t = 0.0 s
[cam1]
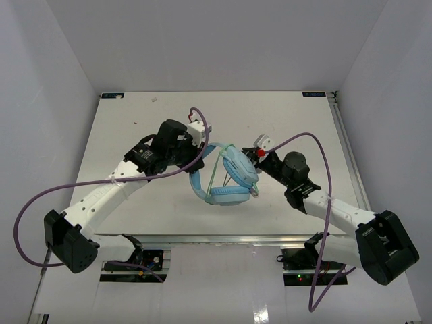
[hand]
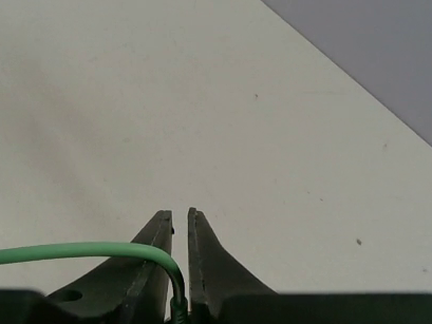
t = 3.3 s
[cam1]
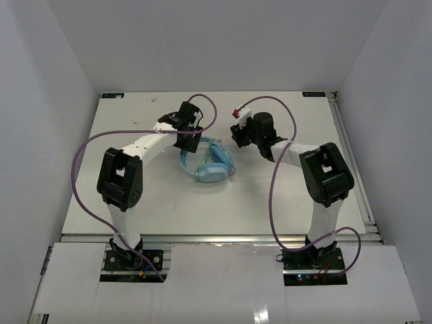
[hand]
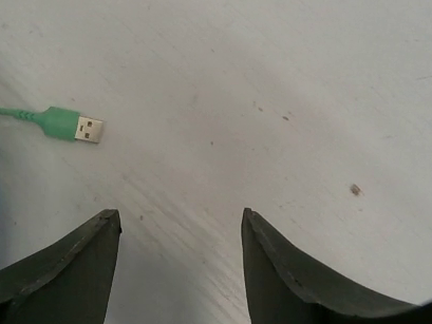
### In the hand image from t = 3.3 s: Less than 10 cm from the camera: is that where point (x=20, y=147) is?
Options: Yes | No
No

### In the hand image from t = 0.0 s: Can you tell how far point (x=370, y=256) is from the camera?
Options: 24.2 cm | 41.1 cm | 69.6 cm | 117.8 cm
41.1 cm

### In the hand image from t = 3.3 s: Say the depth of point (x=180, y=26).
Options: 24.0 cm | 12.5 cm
24.0 cm

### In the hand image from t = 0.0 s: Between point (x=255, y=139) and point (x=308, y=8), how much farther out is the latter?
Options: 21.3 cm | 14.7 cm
14.7 cm

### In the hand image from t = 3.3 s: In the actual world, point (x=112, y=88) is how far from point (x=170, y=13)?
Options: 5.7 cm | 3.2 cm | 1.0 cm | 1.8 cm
5.7 cm

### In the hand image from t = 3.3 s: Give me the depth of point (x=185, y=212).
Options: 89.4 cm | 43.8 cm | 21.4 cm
21.4 cm

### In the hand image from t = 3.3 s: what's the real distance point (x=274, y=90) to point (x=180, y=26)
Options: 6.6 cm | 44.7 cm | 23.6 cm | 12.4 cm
6.6 cm

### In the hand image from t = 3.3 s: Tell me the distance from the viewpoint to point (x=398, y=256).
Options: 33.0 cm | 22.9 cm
22.9 cm

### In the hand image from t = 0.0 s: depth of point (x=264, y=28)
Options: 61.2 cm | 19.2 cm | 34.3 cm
61.2 cm

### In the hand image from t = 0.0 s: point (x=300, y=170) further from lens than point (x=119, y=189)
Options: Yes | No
Yes

